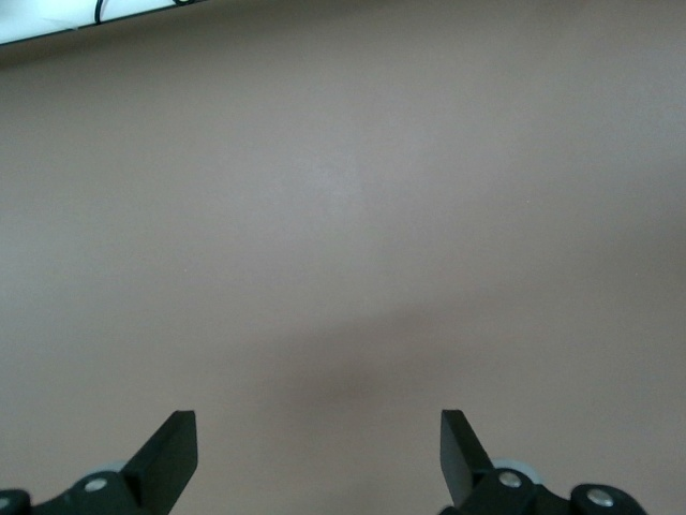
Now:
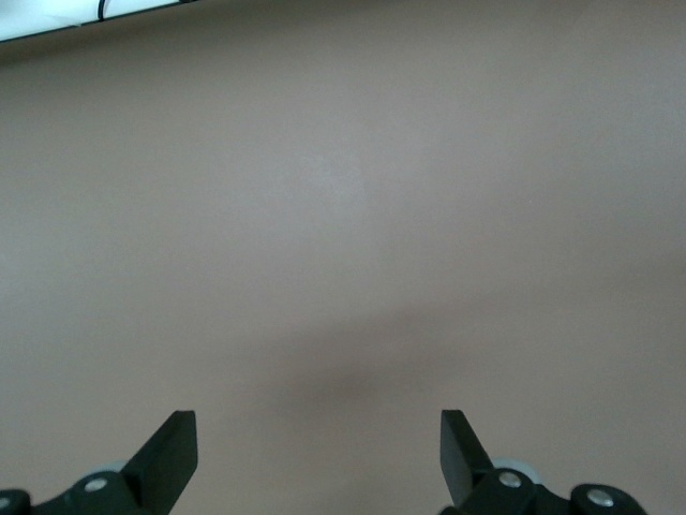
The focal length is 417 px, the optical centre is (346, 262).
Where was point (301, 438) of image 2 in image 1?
[301, 438]
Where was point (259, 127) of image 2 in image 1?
[257, 128]
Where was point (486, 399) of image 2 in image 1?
[485, 399]
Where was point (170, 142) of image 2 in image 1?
[168, 144]
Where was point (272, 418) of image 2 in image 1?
[272, 419]
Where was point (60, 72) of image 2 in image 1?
[58, 75]
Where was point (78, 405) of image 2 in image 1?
[79, 406]
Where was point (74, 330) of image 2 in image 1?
[74, 332]
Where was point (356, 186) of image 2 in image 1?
[354, 186]
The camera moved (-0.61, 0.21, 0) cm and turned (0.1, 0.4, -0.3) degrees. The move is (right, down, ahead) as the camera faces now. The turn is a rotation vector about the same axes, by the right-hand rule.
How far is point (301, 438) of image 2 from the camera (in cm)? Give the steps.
Same point in image 1: (301, 438)
Lens distortion: small
With the camera's turn undone = (301, 438) rotated by (-0.1, -0.4, 0.3) degrees = (297, 439)
Shift in x = 297 − 301 = -4 px, too small to triangulate
Estimated depth ≈ 59.1 cm
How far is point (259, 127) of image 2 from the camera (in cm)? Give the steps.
Same point in image 1: (257, 128)
Lens distortion: small
With the camera's turn undone = (257, 128) rotated by (-0.1, -0.4, 0.3) degrees = (255, 128)
Shift in x = 255 − 259 = -4 px, too small to triangulate
Estimated depth ≈ 56.0 cm
